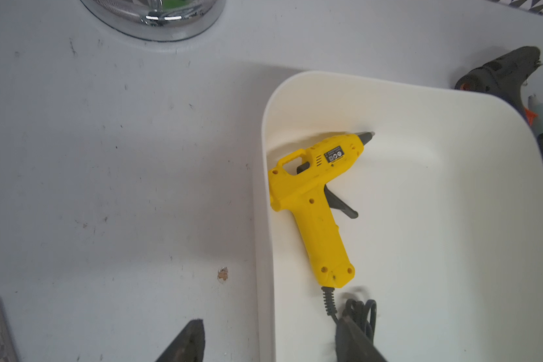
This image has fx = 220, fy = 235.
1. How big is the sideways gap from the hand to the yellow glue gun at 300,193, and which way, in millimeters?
right: 46 mm
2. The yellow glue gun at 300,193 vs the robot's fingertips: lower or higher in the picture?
higher
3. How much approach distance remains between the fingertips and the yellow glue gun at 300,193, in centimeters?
11 cm
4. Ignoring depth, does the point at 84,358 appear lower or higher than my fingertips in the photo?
lower
